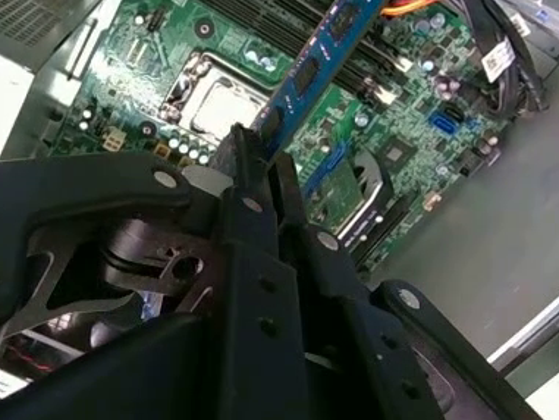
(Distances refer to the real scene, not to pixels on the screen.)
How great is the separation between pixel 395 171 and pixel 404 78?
0.235ft

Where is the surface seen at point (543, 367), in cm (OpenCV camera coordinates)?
(11.9, 7.1, 27.7)

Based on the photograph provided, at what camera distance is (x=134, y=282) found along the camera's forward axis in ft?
0.360

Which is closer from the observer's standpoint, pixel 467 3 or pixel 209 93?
pixel 467 3

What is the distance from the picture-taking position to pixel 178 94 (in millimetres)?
354

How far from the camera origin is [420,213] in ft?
1.351

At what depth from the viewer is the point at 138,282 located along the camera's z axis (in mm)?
110

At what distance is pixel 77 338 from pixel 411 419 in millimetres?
229

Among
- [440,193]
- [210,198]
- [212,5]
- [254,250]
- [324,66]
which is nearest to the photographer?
[254,250]

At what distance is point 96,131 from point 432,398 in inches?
12.42

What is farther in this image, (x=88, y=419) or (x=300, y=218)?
(x=300, y=218)

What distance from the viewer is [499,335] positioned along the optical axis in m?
0.294

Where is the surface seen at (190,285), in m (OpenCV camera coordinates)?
(-0.018, 0.015, 0.115)

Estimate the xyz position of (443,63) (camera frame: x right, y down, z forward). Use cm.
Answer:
(9.7, -8.7, 35.9)

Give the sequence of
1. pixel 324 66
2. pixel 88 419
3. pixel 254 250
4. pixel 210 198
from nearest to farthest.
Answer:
pixel 88 419
pixel 254 250
pixel 210 198
pixel 324 66

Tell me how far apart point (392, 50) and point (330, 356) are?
271mm

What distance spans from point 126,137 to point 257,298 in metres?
0.301

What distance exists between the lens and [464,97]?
361 mm

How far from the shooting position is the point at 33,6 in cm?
25.2

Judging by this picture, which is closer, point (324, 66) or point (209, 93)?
point (324, 66)

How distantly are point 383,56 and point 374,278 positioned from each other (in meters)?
0.166

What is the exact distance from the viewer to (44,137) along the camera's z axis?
14.68 inches

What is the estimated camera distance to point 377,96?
34.9 cm
